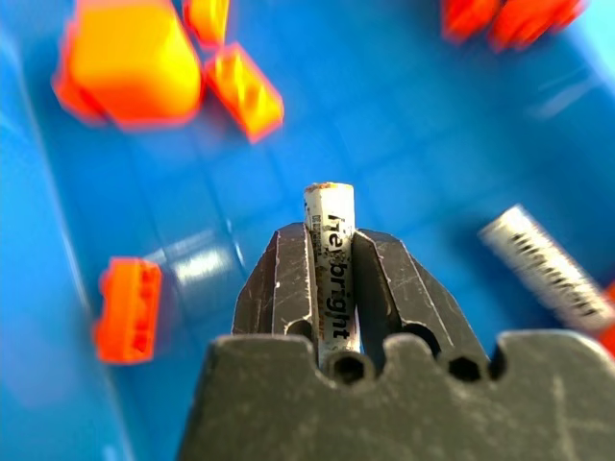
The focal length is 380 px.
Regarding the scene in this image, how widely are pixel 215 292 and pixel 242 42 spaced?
123 millimetres

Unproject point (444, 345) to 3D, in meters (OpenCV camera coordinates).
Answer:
(0.024, 0.019, 0.063)

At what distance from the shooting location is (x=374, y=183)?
0.546 feet

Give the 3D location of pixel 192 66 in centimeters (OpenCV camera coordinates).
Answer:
(-4.8, -7.1, 16.3)

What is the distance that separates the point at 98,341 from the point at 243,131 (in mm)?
105

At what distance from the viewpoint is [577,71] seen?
0.559 ft

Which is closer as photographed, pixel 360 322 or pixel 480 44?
pixel 360 322

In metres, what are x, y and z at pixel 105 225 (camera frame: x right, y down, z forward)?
(-0.086, -0.002, 0.164)

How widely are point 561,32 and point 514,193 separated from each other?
84mm

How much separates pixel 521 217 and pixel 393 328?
0.342 ft

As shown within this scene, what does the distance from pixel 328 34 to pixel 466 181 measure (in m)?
0.099

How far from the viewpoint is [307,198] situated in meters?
0.107

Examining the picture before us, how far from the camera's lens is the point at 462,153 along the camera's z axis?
0.551 feet

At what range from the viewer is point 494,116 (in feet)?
0.562

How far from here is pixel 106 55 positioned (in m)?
0.145

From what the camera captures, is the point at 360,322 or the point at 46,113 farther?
the point at 46,113

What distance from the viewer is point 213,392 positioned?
0.170 feet

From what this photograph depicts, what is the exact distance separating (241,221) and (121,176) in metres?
0.060

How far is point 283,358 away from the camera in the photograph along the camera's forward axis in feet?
0.180

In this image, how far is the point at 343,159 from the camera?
170mm

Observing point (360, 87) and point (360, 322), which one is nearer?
point (360, 322)
